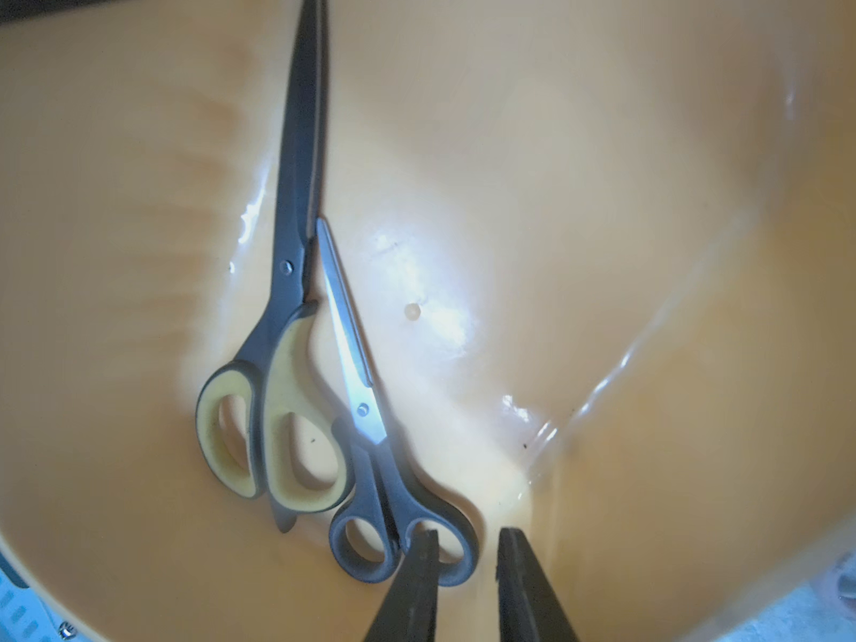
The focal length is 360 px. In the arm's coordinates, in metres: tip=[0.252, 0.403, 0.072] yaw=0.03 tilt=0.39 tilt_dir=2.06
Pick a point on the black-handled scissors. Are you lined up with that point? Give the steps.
Black-handled scissors: at (392, 500)
Spot straight below the gripper: (496, 454)
Offset right in the image ~ -0.044 m
Offset up in the image ~ -0.022 m
Image right, in the arm's axes = (cos(yaw), sin(yaw)) = (cos(0.03), sin(0.03)) = (1.000, 0.030)
Image up, in the arm's axes = (-sin(yaw), cos(yaw)) = (-0.030, 1.000)
Move = offset right * image right + offset up * image up = -0.044 * (1.000, 0.030) + (-0.022) * (-0.030, 1.000) = (-0.043, -0.023) m
Target = tip + move = (0.252, 0.403) + (-0.043, -0.023) = (0.209, 0.380) m
Distance to move = sqrt((-0.043)**2 + (-0.023)**2) = 0.049 m
Lined up (within 0.02 m)? 0.049 >= 0.02, so no
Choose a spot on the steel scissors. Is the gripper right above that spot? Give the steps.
Steel scissors: at (267, 377)
Spot straight below the gripper: (496, 454)
Offset right in the image ~ -0.090 m
Offset up in the image ~ 0.027 m
Image right, in the arm's axes = (cos(yaw), sin(yaw)) = (cos(0.03), sin(0.03)) = (1.000, 0.030)
Image up, in the arm's axes = (-sin(yaw), cos(yaw)) = (-0.030, 1.000)
Move = offset right * image right + offset up * image up = -0.090 * (1.000, 0.030) + 0.027 * (-0.030, 1.000) = (-0.091, 0.024) m
Target = tip + move = (0.252, 0.403) + (-0.091, 0.024) = (0.161, 0.427) m
Distance to move = sqrt((-0.091)**2 + 0.024**2) = 0.094 m
Lined up (within 0.02 m)? 0.094 >= 0.02, so no
